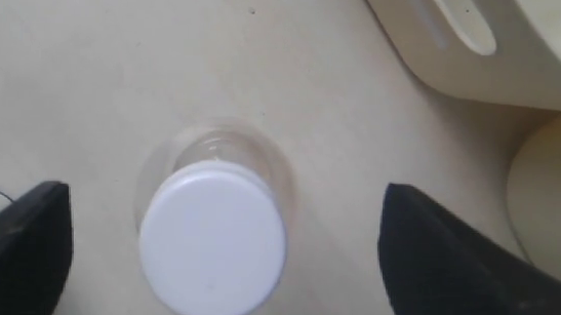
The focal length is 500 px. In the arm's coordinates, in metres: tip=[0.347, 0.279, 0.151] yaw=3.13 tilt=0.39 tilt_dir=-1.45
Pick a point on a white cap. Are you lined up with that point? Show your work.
White cap: at (211, 240)
Going straight down, the gripper lands at: (230, 208)
Offset right in the image ≈ -0.004 m
Offset up in the image ≈ -0.008 m
Image right, in the arm's axes = (cos(yaw), sin(yaw)) = (cos(3.13), sin(3.13)) = (-1.000, 0.012)
Image up, in the arm's axes = (-sin(yaw), cos(yaw)) = (-0.012, -1.000)
Move = offset right · image right + offset up · image up = -0.004 · (-1.000, 0.012) + (-0.008) · (-0.012, -1.000) = (0.004, 0.008) m
New position = tip + move = (0.347, 0.279) + (0.004, 0.008) = (0.351, 0.287) m
Distance to move = √(0.004² + 0.008²) = 0.009 m
Lined up (within 0.02 m)? 0.009 < 0.02, so yes
